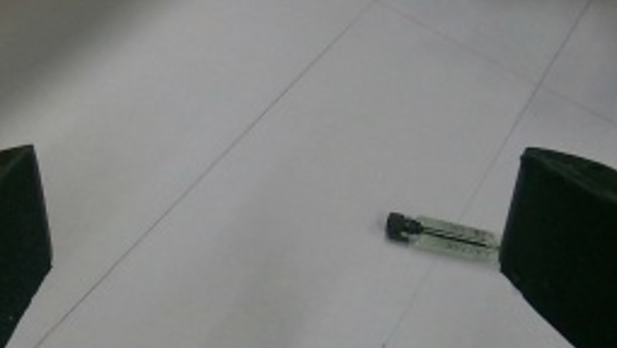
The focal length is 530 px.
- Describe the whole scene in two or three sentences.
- A small clear vial with a black cap lies on its side on a pale, whitish surface crossed by thin dark lines. Two dark gripper fingers reach in from the left and right edges, and the right one partly hides the end of the vial.
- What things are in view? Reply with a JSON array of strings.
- ["vial", "left gripper finger", "right gripper finger", "pale surface with thin lines"]
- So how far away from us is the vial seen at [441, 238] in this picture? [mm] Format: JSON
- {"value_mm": 208}
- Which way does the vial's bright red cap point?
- The cap is black, and it points left.
